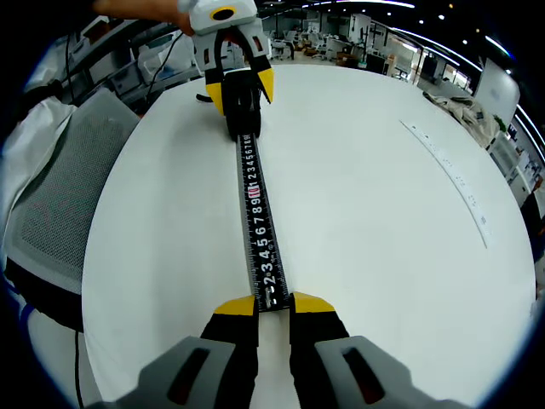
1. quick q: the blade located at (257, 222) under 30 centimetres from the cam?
yes
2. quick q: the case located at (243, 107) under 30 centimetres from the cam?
yes
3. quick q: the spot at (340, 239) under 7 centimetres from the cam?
no
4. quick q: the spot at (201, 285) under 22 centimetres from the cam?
yes
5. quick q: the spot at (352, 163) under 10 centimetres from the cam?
no
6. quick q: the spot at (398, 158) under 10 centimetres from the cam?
no
